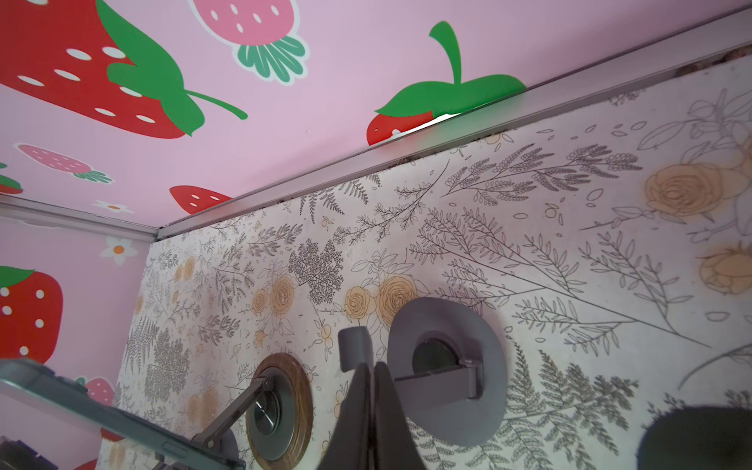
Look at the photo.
1. How far must I push the gripper forward so the fingertips line up with the empty grey phone stand at (x=448, y=371)?
approximately 1.5 inches
2. Is the empty grey phone stand at (x=448, y=371) to the gripper's left or to its right?
right
